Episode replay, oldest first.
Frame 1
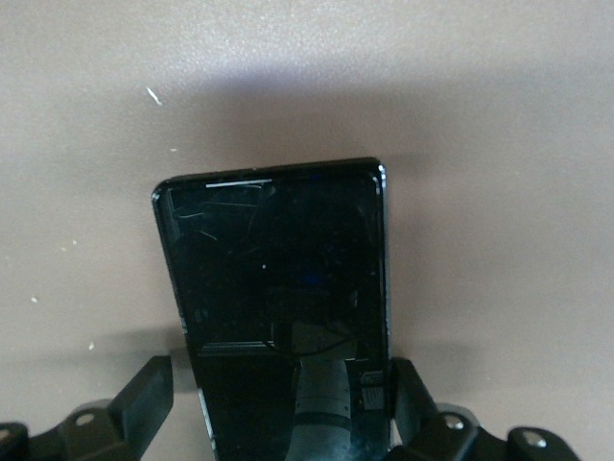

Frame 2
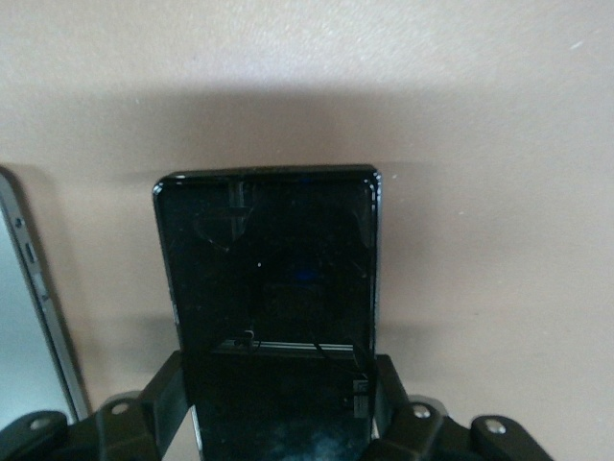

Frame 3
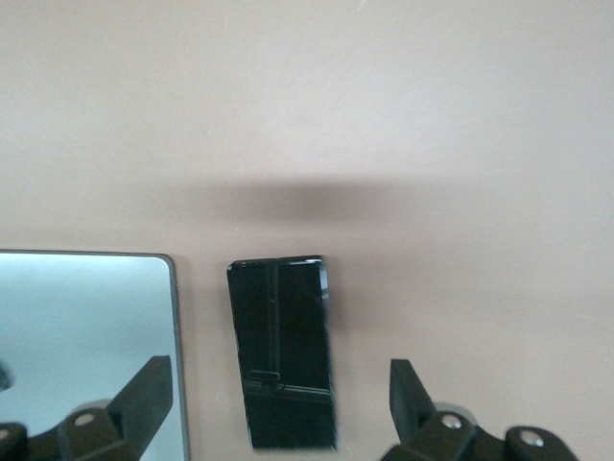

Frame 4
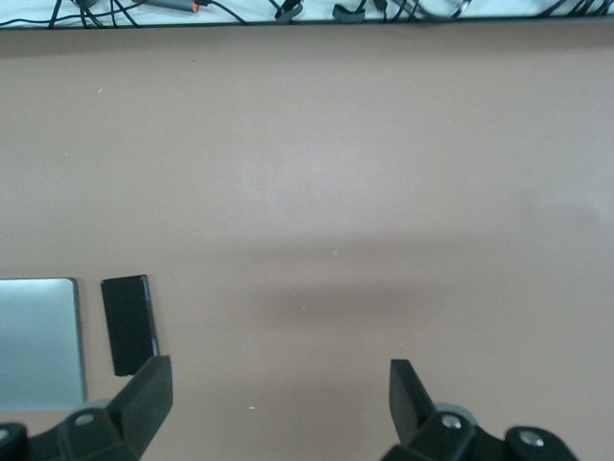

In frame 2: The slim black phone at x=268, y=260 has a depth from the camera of 11.9 centimetres.
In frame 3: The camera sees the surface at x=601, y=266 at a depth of 26.4 centimetres.
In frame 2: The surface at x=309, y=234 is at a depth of 11.6 centimetres.
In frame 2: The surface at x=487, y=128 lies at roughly 12.4 centimetres from the camera.
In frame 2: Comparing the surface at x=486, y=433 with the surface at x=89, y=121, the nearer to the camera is the surface at x=486, y=433.
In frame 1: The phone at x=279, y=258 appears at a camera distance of 11.5 centimetres.
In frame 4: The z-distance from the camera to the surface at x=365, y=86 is 55.4 centimetres.
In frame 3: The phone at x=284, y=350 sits 28.6 centimetres from the camera.
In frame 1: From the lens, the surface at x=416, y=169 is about 11.7 centimetres away.
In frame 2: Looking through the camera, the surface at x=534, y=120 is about 12.3 centimetres away.
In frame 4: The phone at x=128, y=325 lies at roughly 57.9 centimetres from the camera.
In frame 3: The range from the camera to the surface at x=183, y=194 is 27.7 centimetres.
